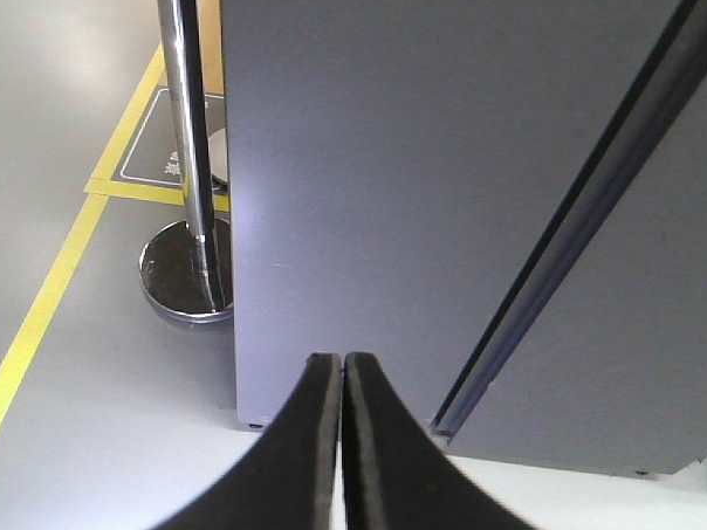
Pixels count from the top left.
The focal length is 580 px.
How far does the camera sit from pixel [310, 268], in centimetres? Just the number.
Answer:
74.3
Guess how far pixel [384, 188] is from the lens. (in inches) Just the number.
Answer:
24.9
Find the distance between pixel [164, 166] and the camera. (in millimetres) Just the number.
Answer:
1599
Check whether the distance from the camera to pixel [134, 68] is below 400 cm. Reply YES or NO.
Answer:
YES
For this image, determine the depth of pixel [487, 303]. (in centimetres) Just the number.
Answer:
79.0
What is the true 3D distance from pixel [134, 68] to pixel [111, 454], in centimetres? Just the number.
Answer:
127.0
